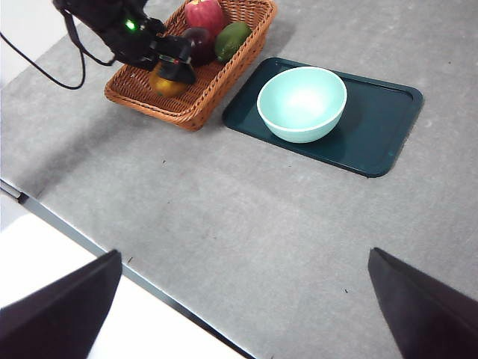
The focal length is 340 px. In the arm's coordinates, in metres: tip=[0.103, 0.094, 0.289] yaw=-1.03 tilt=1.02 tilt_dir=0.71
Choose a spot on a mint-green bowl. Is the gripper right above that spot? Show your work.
Mint-green bowl: pixel (302, 102)
Going straight down, the gripper lands: below the image
Error right in the image ≈ 0.023 m
Error up in the image ≈ 0.341 m
Image right, in the arm's axes = (cos(yaw), sin(yaw)) = (cos(-1.03), sin(-1.03)) = (0.515, -0.857)
Image up, in the arm's axes = (-sin(yaw), cos(yaw)) = (0.857, 0.515)
Move = error right * image right + error up * image up = 0.023 * (0.515, -0.857) + 0.341 * (0.857, 0.515) = (0.304, 0.156) m
Target = tip + move = (0.103, 0.094) + (0.304, 0.156) = (0.407, 0.250) m
Length of the move = sqrt(0.304^2 + 0.156^2) = 0.342 m
Lined up (within 0.02 m)? 0.342 >= 0.02, so no
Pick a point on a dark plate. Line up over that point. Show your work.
Dark plate: pixel (373, 141)
Going straight down, the gripper lands: below the image
Error right in the image ≈ 0.110 m
Error up in the image ≈ 0.262 m
Image right, in the arm's axes = (cos(yaw), sin(yaw)) = (cos(-1.03), sin(-1.03)) = (0.515, -0.857)
Image up, in the arm's axes = (-sin(yaw), cos(yaw)) = (0.857, 0.515)
Move = error right * image right + error up * image up = 0.110 * (0.515, -0.857) + 0.262 * (0.857, 0.515) = (0.281, 0.041) m
Target = tip + move = (0.103, 0.094) + (0.281, 0.041) = (0.384, 0.135) m
Length of the move = sqrt(0.281^2 + 0.041^2) = 0.284 m
Lined up before moving (within 0.02 m)? 0.284 >= 0.02, so no
